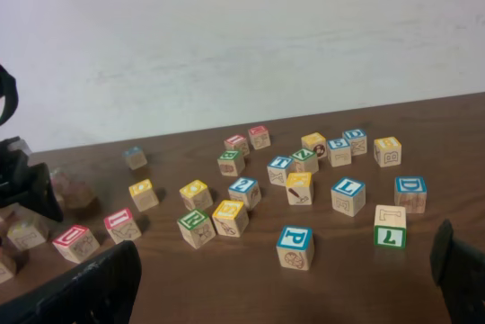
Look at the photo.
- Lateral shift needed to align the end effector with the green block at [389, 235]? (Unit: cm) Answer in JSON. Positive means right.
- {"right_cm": 10.4}
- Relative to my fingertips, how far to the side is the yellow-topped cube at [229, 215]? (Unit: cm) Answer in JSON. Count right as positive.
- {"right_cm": -6.3}
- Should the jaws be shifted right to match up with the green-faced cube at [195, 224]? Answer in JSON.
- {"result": false}
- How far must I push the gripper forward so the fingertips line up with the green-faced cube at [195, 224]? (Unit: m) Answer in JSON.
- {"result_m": 0.197}
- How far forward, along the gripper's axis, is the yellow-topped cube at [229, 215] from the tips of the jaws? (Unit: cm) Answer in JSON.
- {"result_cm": 20.5}
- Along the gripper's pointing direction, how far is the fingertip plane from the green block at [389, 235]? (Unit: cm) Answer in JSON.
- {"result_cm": 16.2}
